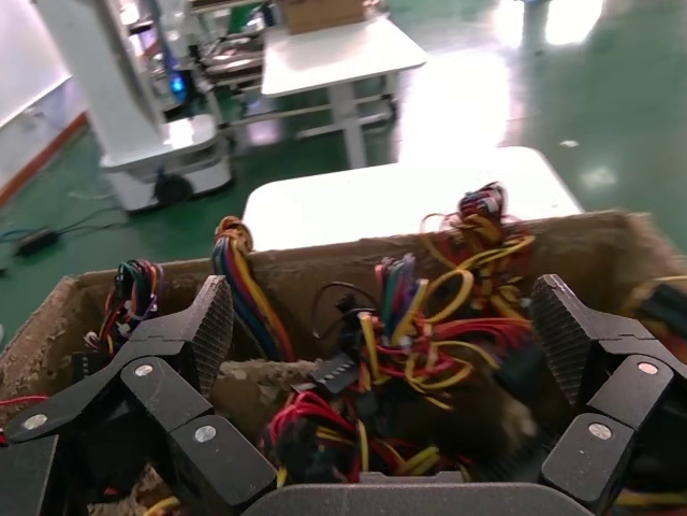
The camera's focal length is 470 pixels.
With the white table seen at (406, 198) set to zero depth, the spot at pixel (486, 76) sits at 2.3 m.
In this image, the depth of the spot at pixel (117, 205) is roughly 2.7 m.
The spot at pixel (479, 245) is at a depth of 0.3 m.
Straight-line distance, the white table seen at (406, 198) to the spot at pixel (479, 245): 0.6 m.
